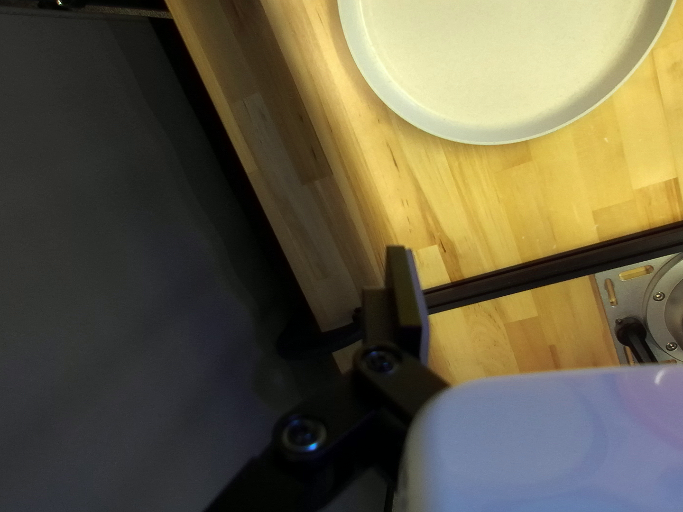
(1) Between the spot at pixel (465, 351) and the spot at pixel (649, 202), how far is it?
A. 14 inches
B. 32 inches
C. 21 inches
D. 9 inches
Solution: D
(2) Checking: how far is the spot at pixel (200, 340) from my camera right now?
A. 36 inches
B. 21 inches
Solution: B
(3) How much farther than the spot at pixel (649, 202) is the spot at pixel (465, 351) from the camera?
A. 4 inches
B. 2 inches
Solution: A
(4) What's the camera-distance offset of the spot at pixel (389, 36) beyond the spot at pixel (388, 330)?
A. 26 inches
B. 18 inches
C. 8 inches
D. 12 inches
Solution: D
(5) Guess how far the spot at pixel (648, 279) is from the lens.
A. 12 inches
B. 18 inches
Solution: B
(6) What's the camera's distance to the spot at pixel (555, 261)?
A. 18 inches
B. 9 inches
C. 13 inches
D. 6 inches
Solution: A
